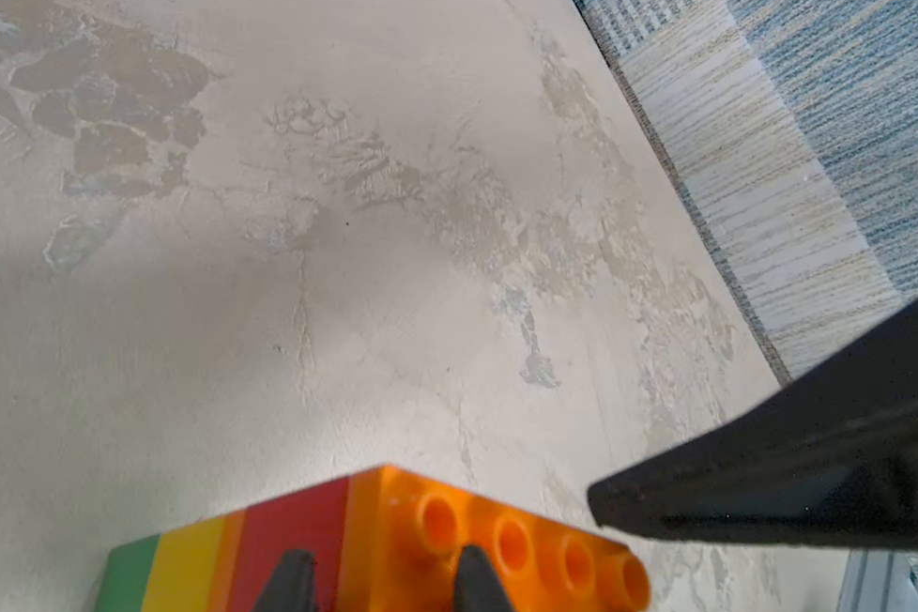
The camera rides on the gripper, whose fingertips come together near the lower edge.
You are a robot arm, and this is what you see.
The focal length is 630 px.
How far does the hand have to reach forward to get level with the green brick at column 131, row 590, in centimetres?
4.3 centimetres

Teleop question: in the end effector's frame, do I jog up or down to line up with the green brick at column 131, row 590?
down

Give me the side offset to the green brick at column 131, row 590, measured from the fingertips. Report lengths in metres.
0.066 metres left

